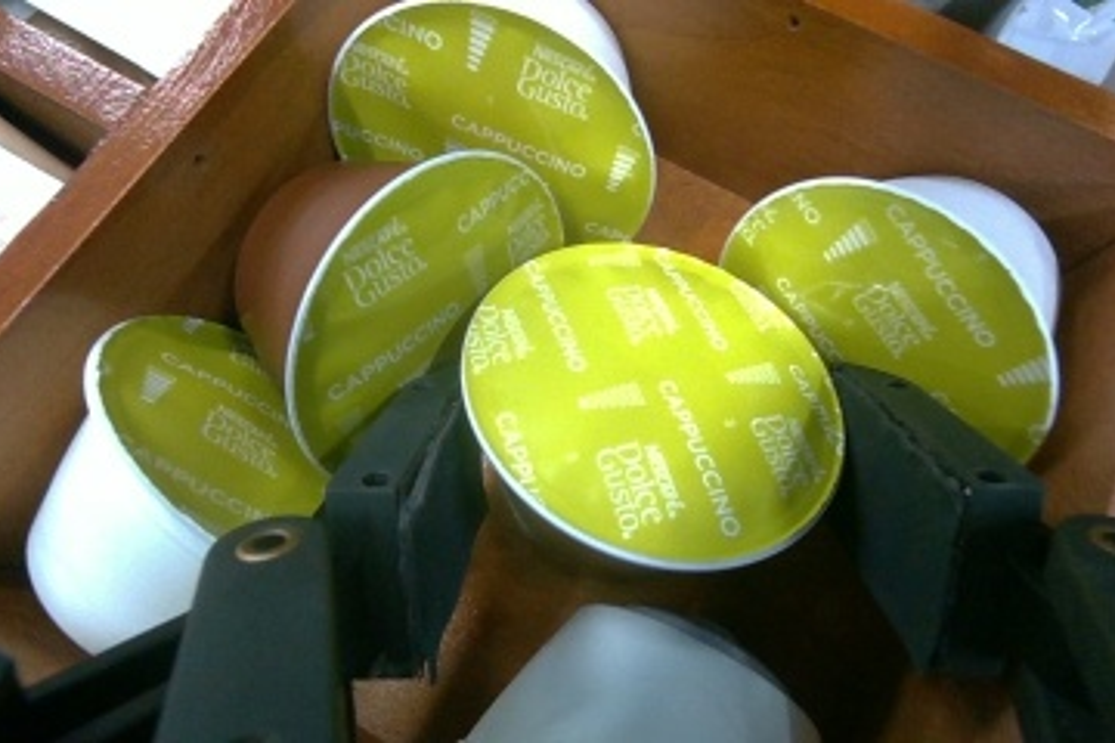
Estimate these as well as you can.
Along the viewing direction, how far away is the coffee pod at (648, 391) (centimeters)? Close to 8.1 centimeters.
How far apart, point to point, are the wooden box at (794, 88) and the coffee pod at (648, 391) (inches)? I'd say 2.4 inches.
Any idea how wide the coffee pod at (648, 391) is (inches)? The coffee pod at (648, 391): about 1.8 inches.
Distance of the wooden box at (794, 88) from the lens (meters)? The depth is 0.108 meters.
